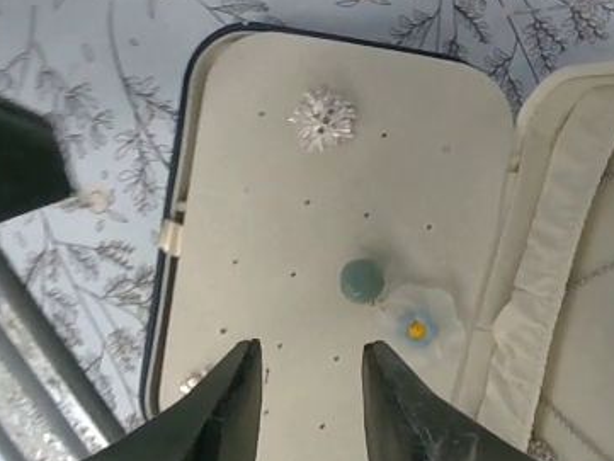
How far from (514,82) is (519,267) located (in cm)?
7.0

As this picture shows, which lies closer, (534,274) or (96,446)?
(534,274)

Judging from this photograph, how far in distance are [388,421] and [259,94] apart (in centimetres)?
14.8

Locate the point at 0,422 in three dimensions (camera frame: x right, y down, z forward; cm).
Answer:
(-13.6, 8.6, 29.2)

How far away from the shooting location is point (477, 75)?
0.21 meters

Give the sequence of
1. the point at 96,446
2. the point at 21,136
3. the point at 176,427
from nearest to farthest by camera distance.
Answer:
the point at 176,427, the point at 21,136, the point at 96,446

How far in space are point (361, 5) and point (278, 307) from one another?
0.372 ft

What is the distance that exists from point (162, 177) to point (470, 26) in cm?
12.9

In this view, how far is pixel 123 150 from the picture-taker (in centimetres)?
26.8

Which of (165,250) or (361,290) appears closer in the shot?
(361,290)

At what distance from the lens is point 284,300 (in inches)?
9.00

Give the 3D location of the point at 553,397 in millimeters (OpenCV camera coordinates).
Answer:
(72, 49, 191)

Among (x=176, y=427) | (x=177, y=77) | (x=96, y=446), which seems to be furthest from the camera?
(x=96, y=446)

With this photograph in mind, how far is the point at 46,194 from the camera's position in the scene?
122 mm

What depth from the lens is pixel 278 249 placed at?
0.745 feet

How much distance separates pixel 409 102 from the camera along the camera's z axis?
0.21 meters

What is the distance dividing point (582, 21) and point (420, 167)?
0.269 ft

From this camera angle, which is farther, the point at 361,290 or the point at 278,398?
the point at 278,398

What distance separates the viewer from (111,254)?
274 millimetres

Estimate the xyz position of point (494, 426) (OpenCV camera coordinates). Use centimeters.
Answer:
(6.1, 6.3, 21.1)

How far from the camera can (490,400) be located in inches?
8.47

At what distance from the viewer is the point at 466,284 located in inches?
8.51
